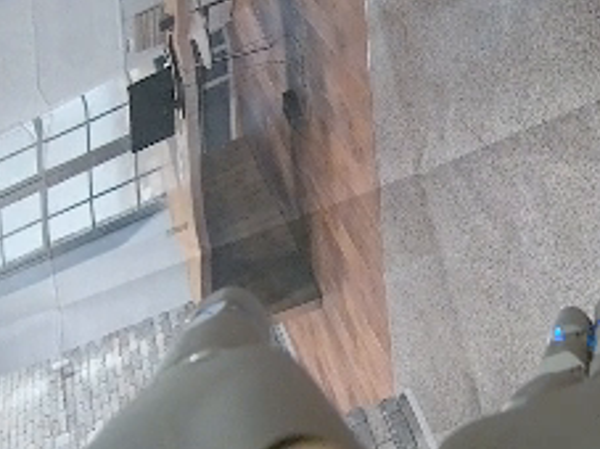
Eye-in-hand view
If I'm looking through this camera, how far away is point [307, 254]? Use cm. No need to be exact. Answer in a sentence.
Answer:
The estimated depth of point [307, 254] from the camera is 55 cm.
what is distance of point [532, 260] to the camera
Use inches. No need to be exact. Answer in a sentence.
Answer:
The depth of point [532, 260] is 17 in.
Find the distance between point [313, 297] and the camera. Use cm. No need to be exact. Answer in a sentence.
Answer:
Point [313, 297] appears at a camera distance of 54 cm.
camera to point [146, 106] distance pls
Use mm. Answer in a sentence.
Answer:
In this image, the depth of point [146, 106] is roughly 680 mm.
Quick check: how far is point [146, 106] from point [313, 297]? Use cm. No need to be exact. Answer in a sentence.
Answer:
A string stretched from point [146, 106] to point [313, 297] would measure 28 cm.
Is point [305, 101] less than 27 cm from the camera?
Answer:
No.
